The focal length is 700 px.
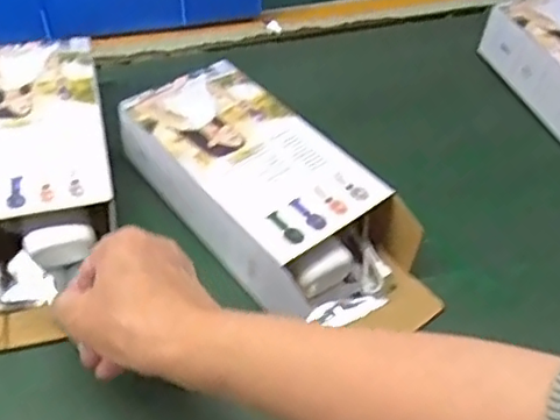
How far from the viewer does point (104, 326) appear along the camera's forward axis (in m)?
0.339

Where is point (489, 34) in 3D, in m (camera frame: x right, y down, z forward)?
(0.189, -0.158, 0.632)

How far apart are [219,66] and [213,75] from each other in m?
0.011

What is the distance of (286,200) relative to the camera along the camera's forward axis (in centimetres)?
46.3

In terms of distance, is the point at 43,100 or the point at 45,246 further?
the point at 43,100

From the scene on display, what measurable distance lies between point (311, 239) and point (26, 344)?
190 mm

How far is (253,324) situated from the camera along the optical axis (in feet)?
1.043

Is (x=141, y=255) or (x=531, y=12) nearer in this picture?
(x=141, y=255)

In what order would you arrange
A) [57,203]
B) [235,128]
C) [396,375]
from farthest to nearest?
[235,128], [57,203], [396,375]

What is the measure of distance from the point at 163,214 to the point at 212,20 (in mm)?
236

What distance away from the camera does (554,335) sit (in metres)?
0.461

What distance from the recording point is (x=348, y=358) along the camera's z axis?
290 mm

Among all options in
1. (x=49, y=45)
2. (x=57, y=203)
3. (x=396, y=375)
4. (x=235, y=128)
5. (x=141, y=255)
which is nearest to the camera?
(x=396, y=375)

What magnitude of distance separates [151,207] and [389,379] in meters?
0.291

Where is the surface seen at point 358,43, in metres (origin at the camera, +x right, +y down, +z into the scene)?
(0.073, -0.156, 0.658)

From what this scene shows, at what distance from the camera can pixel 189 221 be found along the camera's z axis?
505 mm

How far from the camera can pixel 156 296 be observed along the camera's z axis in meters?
0.335

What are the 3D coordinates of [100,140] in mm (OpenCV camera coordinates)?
(-126, -49, 494)

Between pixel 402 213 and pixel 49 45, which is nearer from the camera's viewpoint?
pixel 402 213

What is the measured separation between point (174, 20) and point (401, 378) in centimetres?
47.1

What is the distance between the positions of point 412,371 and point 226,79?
329 mm

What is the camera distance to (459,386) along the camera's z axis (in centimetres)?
26.5

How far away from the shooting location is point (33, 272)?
1.422 ft
